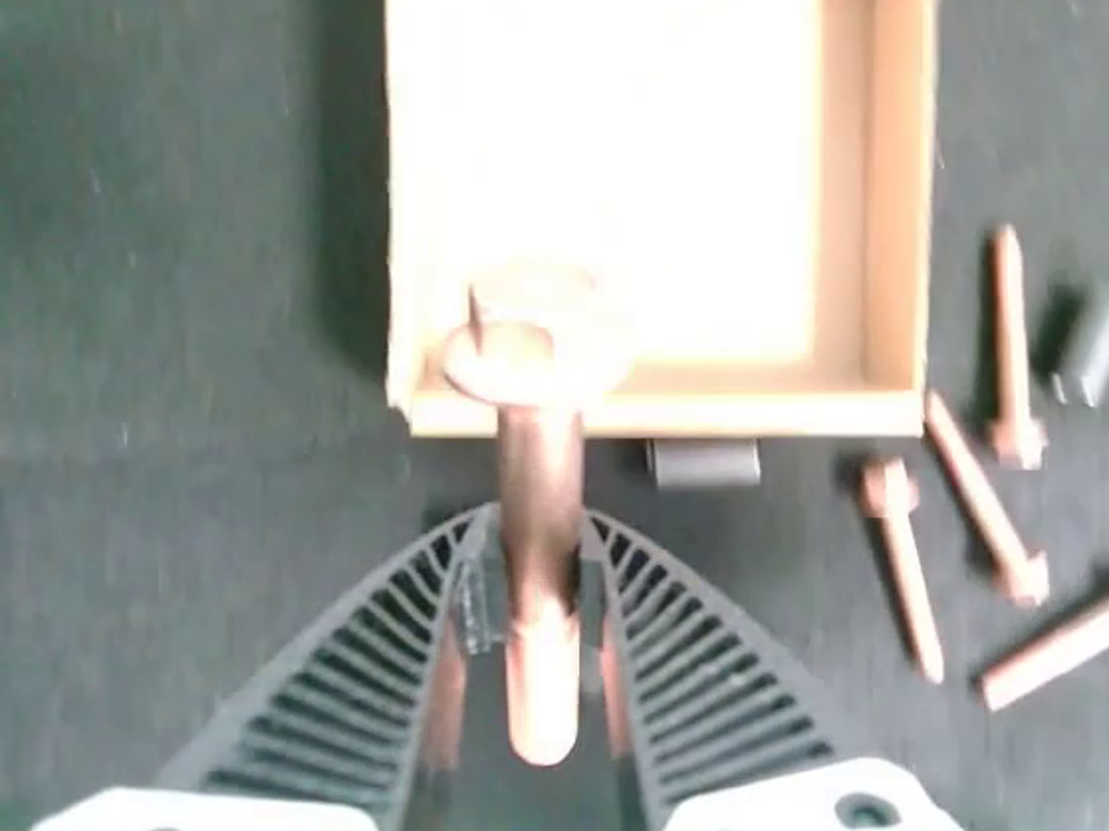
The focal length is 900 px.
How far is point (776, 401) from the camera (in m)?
0.26
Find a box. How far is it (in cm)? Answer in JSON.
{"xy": [695, 123], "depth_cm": 28.3}
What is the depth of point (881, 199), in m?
0.28
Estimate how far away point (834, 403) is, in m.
0.26
